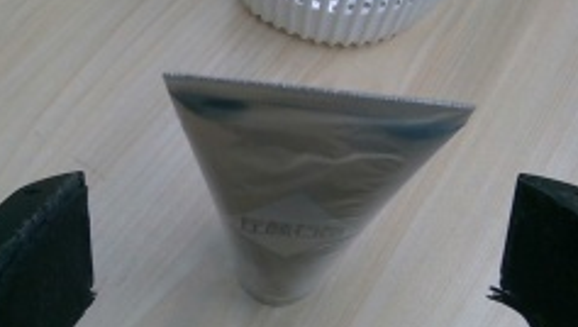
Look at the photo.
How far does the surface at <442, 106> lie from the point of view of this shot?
106 millimeters

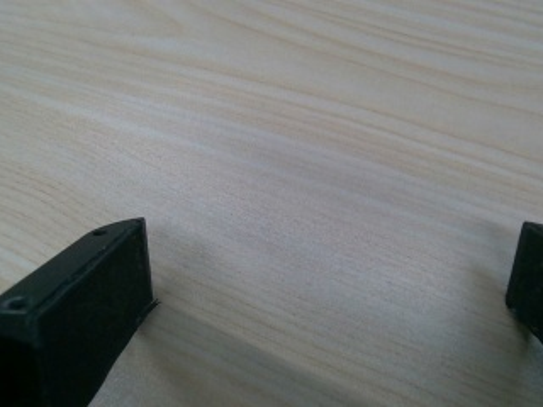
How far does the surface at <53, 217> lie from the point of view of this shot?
113 millimeters

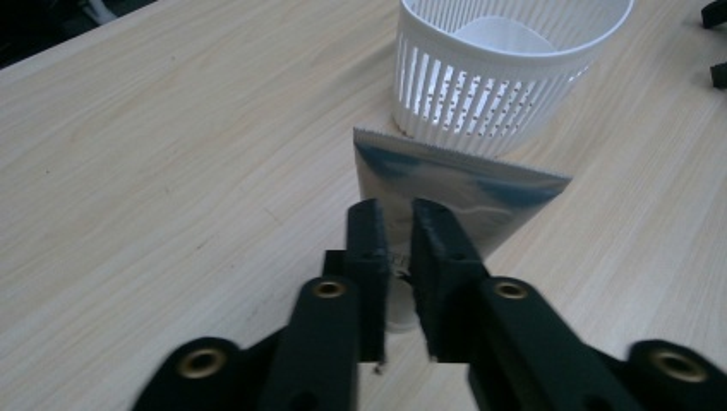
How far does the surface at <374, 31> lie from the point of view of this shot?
358 millimeters

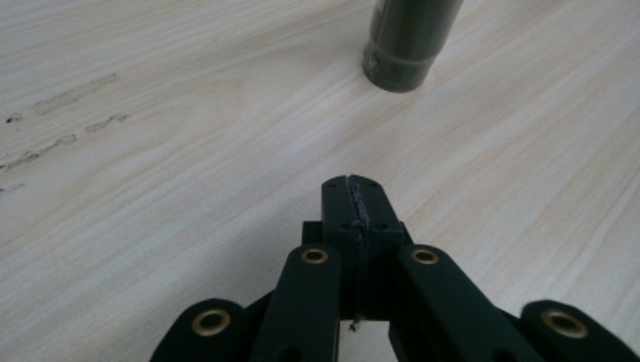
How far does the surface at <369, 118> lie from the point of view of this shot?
171 millimeters

